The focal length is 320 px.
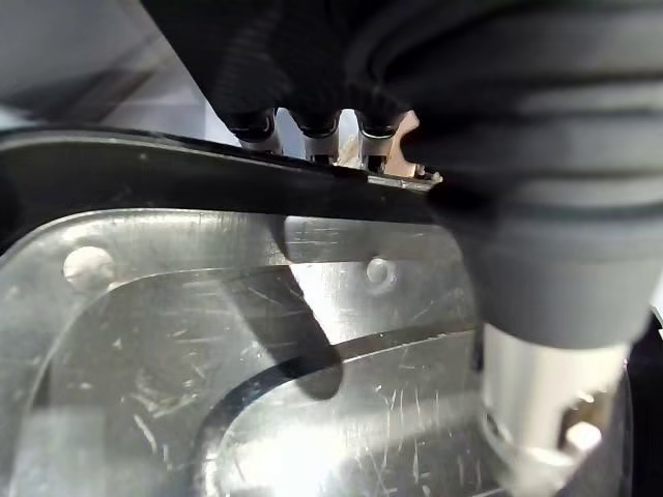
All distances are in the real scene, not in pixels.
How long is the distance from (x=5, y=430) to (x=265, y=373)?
6.7 cm

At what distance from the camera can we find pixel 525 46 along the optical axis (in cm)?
4.2

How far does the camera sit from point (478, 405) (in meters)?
0.131

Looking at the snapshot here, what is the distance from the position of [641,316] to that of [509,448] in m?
0.046

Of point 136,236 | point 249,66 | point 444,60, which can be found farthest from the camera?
point 136,236

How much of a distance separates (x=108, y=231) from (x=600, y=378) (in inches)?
5.27

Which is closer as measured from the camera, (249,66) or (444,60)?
(444,60)

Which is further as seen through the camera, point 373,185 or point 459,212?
point 373,185

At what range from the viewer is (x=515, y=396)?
0.238 feet

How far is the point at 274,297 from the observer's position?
0.373 feet

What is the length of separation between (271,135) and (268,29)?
6.3 centimetres

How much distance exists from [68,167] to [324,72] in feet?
0.248

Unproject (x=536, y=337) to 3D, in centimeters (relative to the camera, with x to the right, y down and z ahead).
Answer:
(3.8, 1.4, 6.3)

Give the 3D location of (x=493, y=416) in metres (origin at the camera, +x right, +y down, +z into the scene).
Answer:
(0.038, 0.037, 0.081)

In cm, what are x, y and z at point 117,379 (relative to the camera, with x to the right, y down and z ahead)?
(-6.4, 3.3, 9.5)

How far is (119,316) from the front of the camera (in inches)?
3.87

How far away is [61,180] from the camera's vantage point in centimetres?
9.2

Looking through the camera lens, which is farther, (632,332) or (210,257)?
(210,257)

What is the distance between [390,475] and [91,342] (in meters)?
0.106

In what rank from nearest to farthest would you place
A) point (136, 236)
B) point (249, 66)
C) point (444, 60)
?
1. point (444, 60)
2. point (249, 66)
3. point (136, 236)

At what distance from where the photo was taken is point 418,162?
6.4cm

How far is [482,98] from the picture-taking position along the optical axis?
0.049m

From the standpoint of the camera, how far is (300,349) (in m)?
0.113
